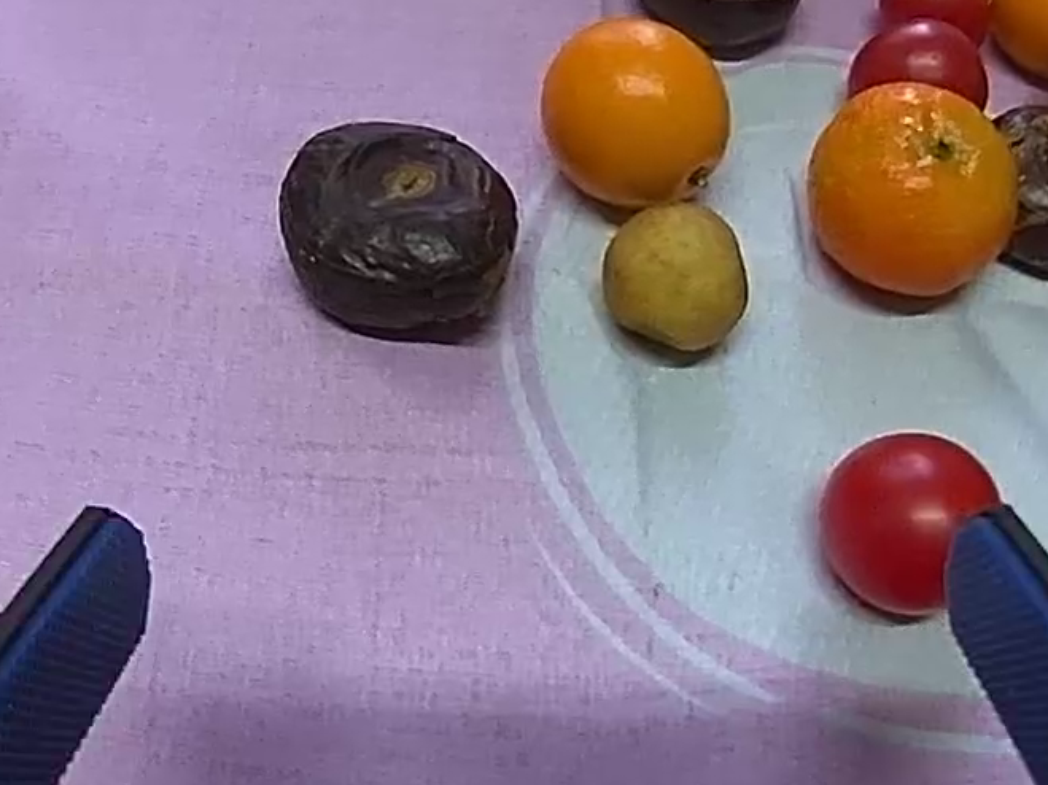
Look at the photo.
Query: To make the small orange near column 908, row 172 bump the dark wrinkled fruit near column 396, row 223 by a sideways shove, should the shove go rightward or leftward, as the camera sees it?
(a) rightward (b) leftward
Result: b
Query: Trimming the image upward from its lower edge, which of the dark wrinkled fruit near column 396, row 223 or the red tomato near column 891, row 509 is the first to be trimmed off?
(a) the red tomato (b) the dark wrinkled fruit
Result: a
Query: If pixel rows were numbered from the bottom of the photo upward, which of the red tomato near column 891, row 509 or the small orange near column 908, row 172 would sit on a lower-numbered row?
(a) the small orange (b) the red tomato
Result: b
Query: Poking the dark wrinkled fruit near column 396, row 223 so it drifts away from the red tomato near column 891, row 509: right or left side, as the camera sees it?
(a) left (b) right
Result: b
